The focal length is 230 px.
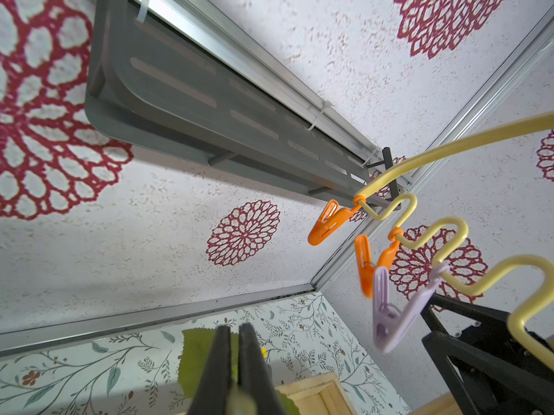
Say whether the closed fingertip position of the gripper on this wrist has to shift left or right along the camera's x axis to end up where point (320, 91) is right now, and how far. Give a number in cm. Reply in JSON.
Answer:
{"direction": "right", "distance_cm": 7.5}

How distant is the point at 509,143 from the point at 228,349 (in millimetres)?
809

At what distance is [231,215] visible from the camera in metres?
0.410

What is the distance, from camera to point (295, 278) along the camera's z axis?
0.771 m

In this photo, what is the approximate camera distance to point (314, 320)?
655 millimetres

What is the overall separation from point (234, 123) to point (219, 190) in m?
0.161

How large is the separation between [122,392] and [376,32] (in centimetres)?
58.1

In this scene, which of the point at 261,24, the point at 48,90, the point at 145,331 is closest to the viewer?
the point at 48,90

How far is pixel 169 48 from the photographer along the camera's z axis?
6.71 inches

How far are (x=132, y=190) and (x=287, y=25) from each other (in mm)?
257

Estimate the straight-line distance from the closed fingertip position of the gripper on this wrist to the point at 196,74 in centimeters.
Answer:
19.1

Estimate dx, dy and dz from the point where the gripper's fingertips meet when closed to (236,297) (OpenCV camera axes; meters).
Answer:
(-0.089, 0.161, 0.477)

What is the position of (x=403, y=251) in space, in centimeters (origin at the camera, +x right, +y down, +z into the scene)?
(35.8, 11.9, 74.3)

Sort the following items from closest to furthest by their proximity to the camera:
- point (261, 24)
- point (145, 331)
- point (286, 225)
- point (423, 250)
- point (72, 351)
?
1. point (261, 24)
2. point (72, 351)
3. point (145, 331)
4. point (286, 225)
5. point (423, 250)

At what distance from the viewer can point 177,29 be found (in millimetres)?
174

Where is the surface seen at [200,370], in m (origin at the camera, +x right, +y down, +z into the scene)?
(-0.026, 0.053, 0.077)

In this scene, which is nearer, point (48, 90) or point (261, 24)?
point (48, 90)

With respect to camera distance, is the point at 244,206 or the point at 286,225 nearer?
the point at 244,206

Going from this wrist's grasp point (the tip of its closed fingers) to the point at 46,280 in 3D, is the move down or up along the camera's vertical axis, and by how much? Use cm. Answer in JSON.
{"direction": "down", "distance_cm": 4.1}

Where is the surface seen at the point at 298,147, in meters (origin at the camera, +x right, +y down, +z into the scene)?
(0.024, -0.071, 0.302)

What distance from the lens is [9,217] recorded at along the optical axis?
0.659 feet

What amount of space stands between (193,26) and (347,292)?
32.11 inches

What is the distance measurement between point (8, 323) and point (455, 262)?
90.9 centimetres

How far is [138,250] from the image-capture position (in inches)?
13.02

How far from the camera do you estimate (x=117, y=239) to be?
0.297 meters

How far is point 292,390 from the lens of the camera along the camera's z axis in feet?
1.350

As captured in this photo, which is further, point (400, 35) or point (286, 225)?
point (286, 225)
